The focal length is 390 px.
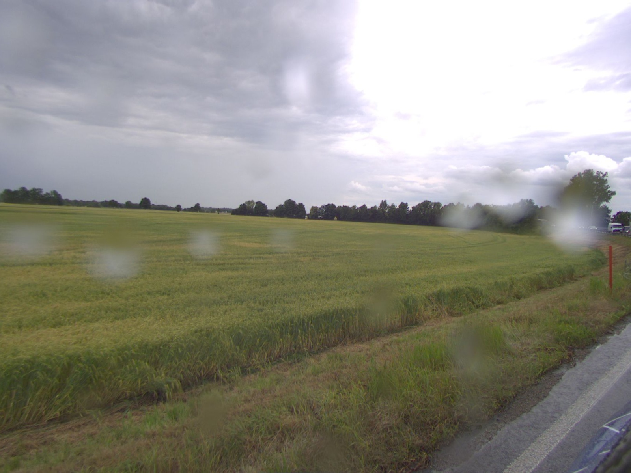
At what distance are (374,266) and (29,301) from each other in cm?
1393

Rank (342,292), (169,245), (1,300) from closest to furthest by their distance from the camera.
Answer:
(1,300), (342,292), (169,245)

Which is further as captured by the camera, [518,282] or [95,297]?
[518,282]

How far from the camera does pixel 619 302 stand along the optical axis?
326 inches

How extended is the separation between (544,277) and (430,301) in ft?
28.7

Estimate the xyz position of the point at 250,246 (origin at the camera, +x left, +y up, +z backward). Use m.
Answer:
(4.60, -0.72, -27.53)

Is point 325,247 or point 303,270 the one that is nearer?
point 303,270

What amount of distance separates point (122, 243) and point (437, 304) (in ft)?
74.7

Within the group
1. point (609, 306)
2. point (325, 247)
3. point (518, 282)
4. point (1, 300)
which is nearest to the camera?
point (609, 306)

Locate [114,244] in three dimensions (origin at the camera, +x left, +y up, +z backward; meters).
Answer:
(13.34, -0.50, -25.43)

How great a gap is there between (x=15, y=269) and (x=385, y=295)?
12436mm

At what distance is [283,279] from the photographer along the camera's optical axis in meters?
14.0

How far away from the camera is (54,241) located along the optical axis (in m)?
24.5

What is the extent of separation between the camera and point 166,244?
27.4 meters

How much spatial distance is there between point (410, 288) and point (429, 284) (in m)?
0.98

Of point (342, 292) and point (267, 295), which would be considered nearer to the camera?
point (267, 295)

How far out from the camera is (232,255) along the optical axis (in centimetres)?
2089

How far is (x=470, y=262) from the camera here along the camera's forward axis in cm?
2493

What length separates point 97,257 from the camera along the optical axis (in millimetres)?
17539

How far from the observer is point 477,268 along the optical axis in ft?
66.6

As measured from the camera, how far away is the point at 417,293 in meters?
11.3

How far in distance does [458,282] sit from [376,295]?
17.4ft

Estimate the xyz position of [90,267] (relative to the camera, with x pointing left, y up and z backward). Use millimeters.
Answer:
(8303, -1118, -14132)
